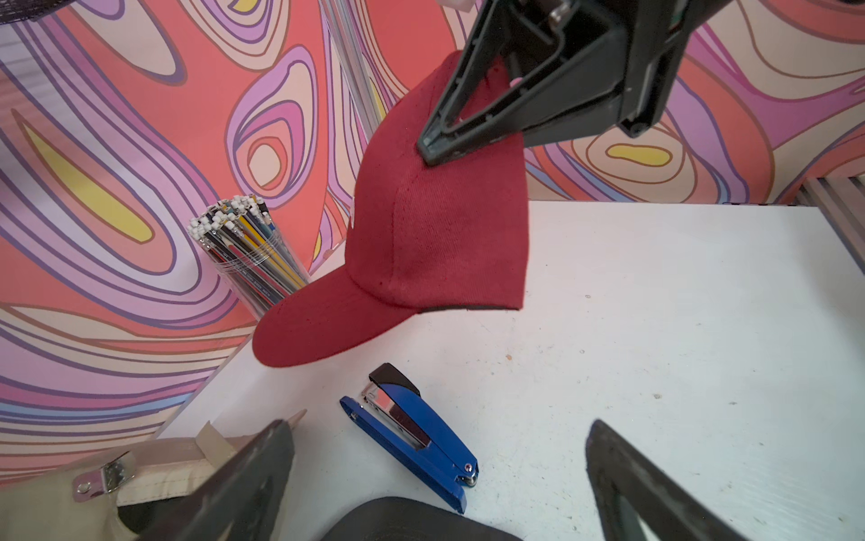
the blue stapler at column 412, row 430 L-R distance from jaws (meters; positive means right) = -0.02
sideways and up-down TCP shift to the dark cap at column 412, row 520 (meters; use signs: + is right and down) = -0.02, 0.19
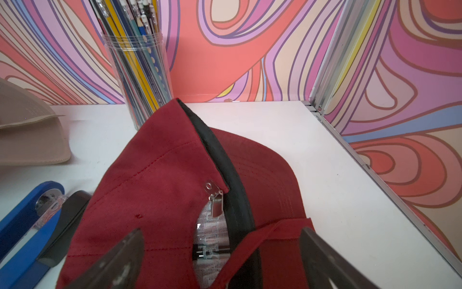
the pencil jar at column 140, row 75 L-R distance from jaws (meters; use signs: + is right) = -0.13
